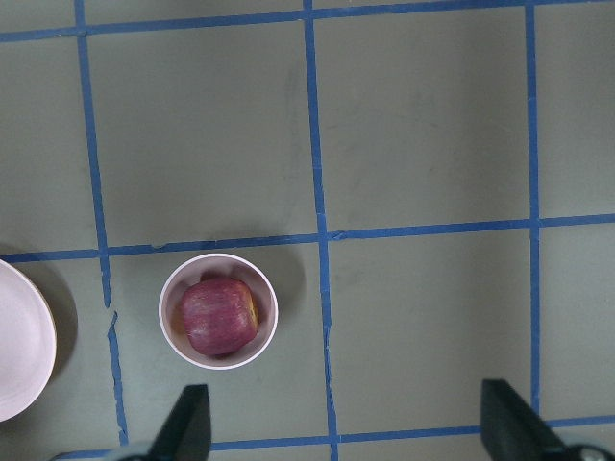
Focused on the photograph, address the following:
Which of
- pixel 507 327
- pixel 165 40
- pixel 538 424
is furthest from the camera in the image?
pixel 507 327

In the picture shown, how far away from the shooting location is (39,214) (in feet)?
1.615

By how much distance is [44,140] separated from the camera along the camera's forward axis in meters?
0.484

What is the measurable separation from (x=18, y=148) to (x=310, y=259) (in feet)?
1.122

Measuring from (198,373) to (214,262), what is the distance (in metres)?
0.141

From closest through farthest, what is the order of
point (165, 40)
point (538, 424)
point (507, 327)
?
point (538, 424) → point (165, 40) → point (507, 327)

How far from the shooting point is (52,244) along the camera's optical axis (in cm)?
49.5

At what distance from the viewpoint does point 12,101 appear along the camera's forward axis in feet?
1.574

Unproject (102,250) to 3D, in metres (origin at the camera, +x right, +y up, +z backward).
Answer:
(-0.230, -0.020, -0.497)

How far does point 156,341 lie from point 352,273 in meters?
0.236

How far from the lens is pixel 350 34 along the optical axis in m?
0.474

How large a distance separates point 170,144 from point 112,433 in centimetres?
34.1

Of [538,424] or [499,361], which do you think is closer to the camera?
[538,424]

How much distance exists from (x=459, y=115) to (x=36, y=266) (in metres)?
0.497

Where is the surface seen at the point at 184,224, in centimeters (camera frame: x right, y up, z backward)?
(-13.8, 0.9, -49.5)

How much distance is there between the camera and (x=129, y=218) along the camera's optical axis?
49.3cm

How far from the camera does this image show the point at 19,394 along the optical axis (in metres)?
0.498

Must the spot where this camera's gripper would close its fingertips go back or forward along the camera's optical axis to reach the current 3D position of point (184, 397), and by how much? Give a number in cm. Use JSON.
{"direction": "back", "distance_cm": 2.4}

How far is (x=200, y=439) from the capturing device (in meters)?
0.133

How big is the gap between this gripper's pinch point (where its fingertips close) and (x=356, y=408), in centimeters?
38.8

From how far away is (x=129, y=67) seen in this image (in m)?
0.477

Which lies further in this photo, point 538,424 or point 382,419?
point 382,419

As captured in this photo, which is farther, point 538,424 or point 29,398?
point 29,398

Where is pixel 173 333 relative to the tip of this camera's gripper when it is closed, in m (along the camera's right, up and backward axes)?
(-0.151, -0.046, -0.296)

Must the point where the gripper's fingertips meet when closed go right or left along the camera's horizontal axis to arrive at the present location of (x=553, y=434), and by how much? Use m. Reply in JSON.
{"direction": "right", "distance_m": 0.051}

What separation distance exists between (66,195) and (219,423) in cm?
31.0

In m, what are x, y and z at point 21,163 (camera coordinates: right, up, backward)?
(-0.314, 0.075, -0.486)
